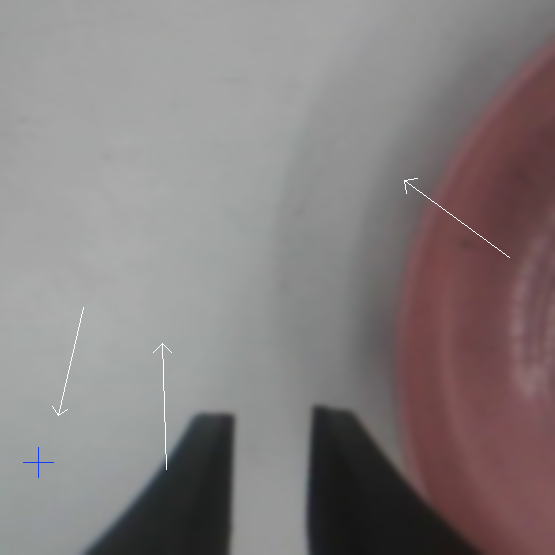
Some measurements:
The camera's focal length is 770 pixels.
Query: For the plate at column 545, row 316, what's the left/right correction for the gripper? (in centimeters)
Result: 8.2 to the right
